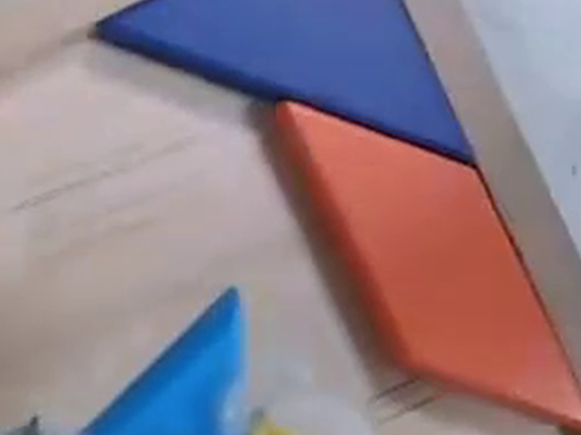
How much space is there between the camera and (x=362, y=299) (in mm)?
178

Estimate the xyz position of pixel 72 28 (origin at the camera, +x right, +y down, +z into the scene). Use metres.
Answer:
(-0.035, -0.031, 0.164)

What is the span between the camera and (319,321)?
17.6 centimetres

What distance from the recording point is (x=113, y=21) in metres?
0.17

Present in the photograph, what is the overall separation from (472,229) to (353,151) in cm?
2.4

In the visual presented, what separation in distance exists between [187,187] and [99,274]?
0.02m

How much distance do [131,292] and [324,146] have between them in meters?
0.04

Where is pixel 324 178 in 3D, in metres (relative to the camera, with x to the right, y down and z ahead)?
(0.005, -0.006, 0.171)

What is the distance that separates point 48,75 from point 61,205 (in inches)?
0.86

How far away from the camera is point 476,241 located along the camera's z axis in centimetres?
17.6

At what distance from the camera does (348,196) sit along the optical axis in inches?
6.75

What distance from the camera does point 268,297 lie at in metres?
0.17

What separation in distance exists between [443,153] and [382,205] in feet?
0.04

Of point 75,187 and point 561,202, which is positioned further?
point 561,202

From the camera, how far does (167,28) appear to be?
0.548ft

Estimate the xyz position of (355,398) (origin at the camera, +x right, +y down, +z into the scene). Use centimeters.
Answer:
(1.1, 3.1, 17.7)

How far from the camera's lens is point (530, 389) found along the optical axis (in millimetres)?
176

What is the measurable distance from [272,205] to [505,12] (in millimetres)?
55

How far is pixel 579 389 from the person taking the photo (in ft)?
0.59
